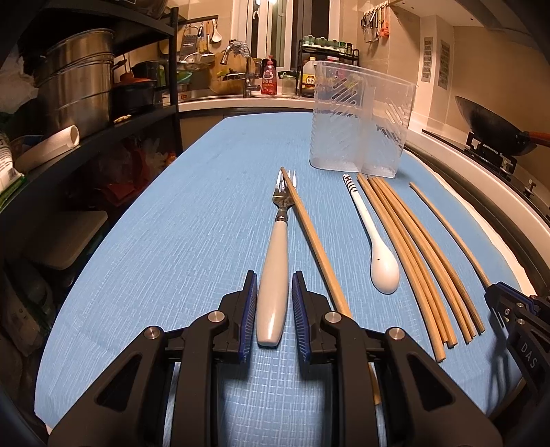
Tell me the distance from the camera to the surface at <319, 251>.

That's 14.9cm.

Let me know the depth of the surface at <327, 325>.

Estimated at 7.1cm.

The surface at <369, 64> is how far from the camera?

93.1cm from the camera.

